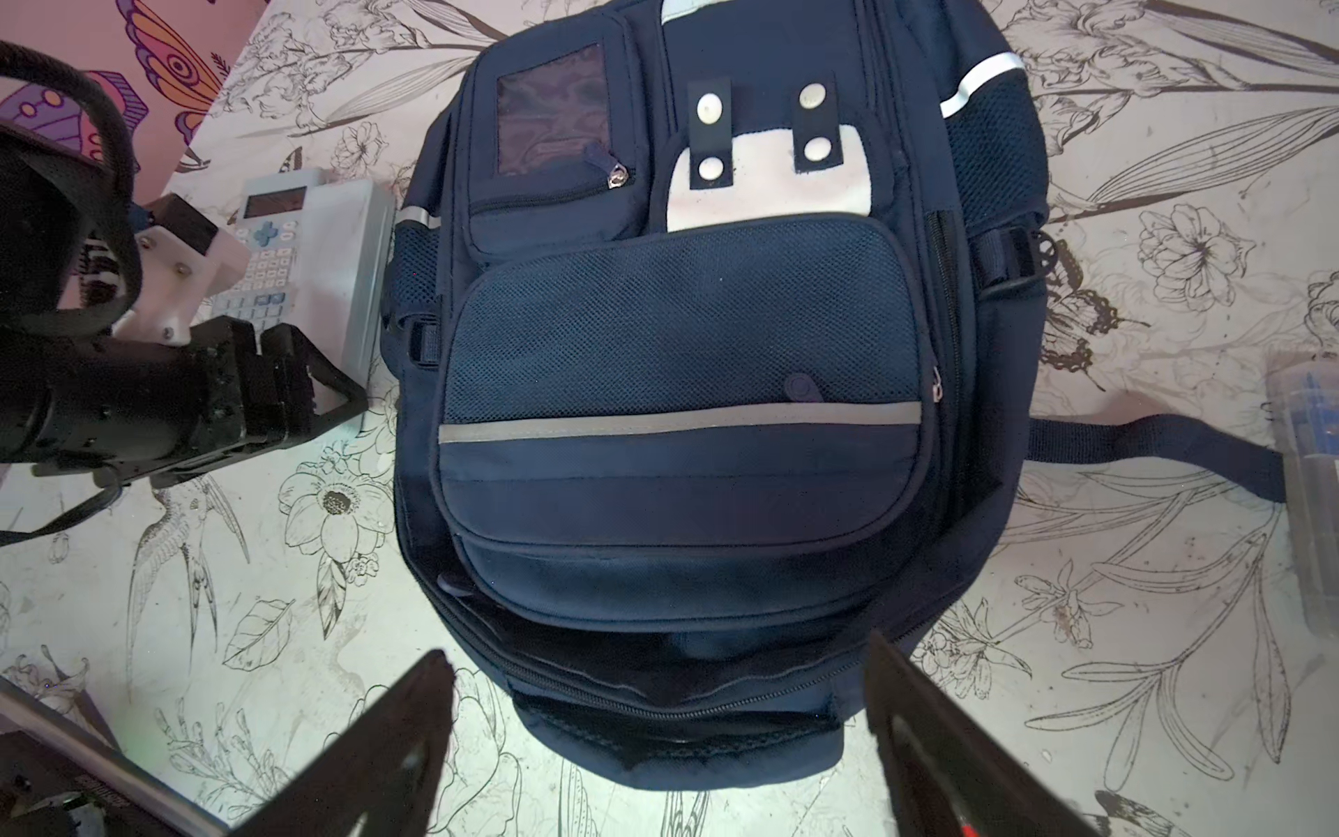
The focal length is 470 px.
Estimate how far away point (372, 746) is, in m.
0.07
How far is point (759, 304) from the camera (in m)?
0.23
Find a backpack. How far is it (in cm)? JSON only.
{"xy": [713, 303], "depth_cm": 24.1}
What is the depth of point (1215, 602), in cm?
22.7
